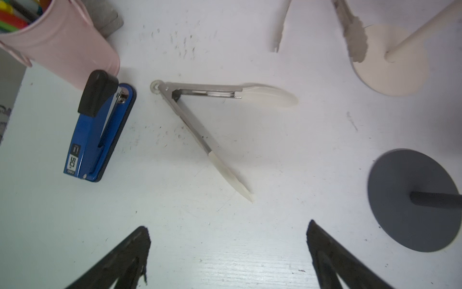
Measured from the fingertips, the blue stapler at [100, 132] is 9.4 in away.
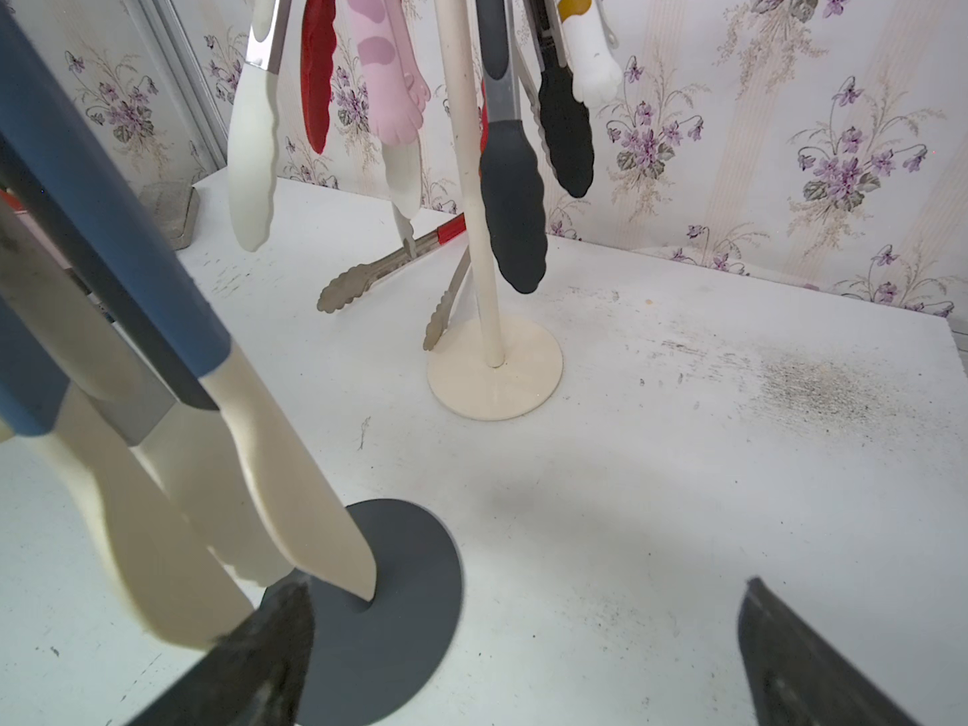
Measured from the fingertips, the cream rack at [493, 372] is 14.3 in away.
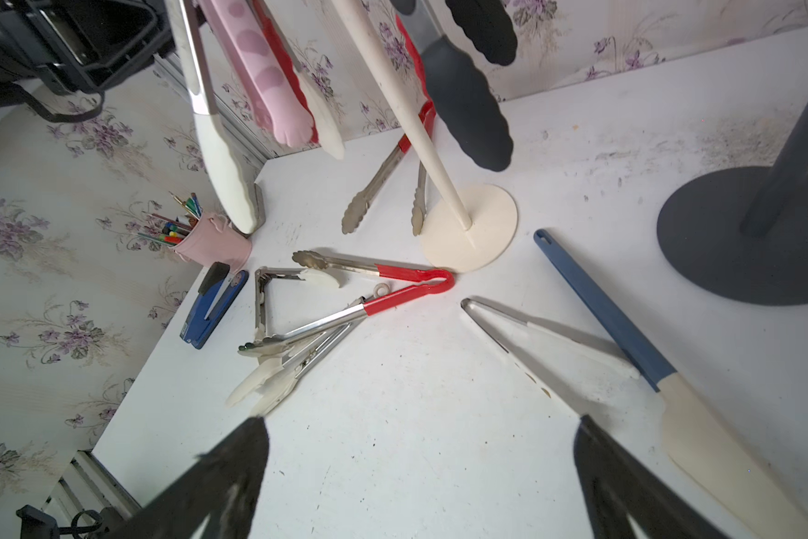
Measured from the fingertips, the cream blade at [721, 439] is 9.1 in away.
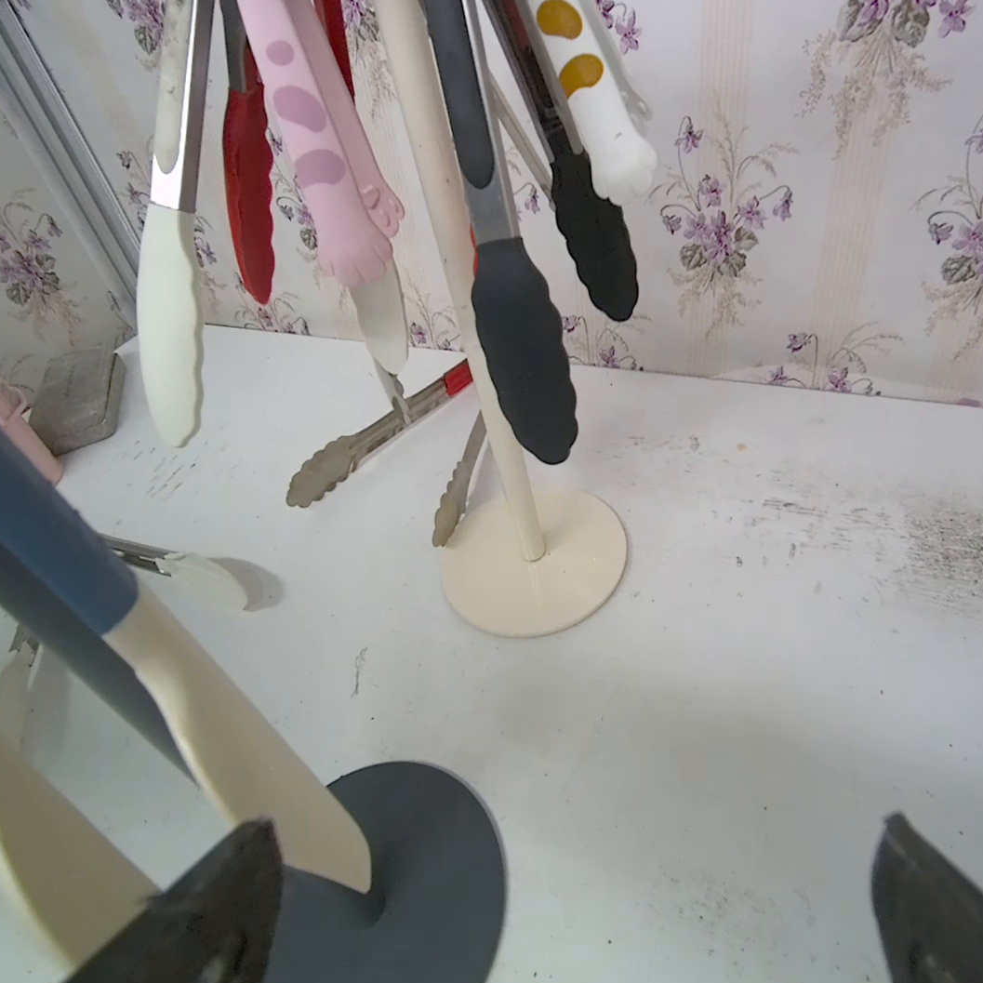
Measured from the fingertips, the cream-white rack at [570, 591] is 13.5 in away.
